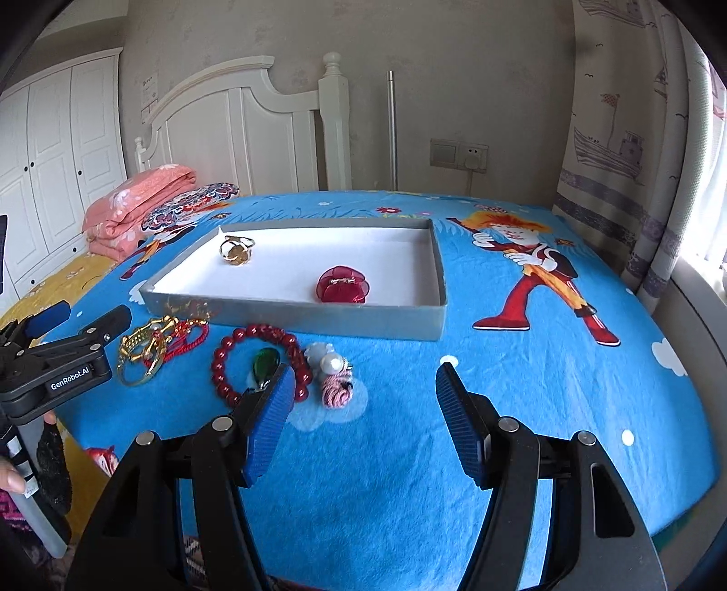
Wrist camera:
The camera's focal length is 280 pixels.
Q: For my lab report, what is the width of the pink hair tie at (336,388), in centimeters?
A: 1.8 centimetres
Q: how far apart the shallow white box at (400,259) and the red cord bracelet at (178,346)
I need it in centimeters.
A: 23.6 centimetres
